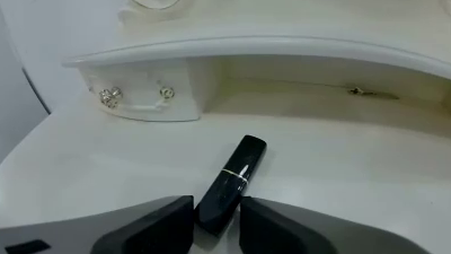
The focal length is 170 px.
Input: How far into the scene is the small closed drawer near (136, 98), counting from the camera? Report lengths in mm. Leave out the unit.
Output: 171
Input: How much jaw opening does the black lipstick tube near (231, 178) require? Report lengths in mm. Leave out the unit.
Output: 20
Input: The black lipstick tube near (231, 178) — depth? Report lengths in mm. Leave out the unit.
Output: 116
